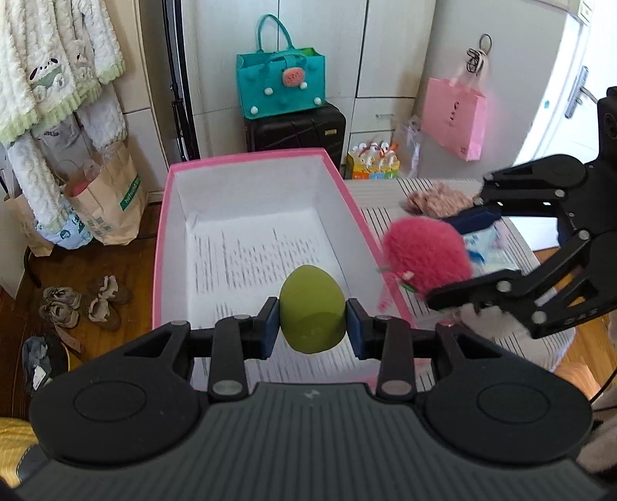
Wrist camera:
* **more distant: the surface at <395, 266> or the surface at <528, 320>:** the surface at <395, 266>
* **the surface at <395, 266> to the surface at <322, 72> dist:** 885 mm
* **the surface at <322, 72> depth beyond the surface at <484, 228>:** 674 mm
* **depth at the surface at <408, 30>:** 941 mm
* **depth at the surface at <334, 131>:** 993 mm
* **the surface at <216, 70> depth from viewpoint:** 868 mm
